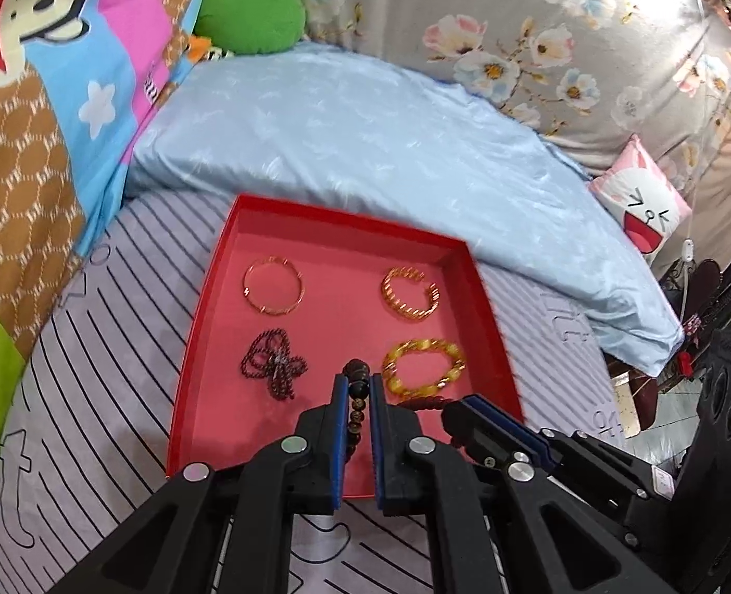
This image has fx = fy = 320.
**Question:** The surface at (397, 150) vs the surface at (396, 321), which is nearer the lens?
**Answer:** the surface at (396, 321)

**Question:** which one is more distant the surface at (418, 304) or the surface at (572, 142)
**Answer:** the surface at (572, 142)

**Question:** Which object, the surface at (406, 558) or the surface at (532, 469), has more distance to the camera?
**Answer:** the surface at (406, 558)

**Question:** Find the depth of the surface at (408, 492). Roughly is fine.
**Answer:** 64 mm

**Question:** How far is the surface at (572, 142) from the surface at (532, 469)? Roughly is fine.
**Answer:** 1306 mm

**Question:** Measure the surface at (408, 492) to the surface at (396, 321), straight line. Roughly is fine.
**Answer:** 233 mm

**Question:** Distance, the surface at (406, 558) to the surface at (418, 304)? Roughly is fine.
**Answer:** 232 mm

